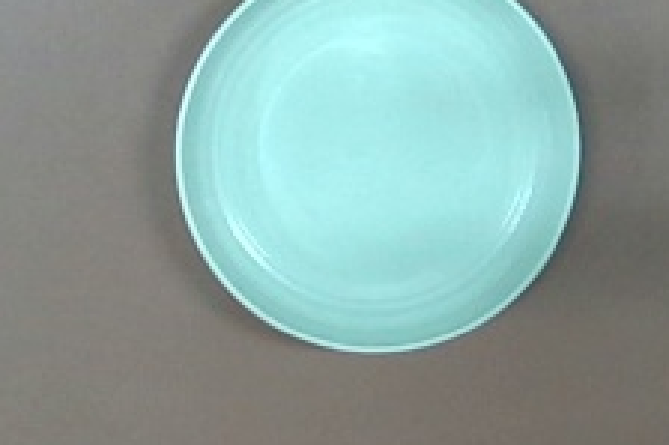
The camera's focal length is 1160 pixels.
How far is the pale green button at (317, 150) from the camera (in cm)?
52.2
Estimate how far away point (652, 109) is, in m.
0.532
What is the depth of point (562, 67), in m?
0.525
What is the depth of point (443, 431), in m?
0.557
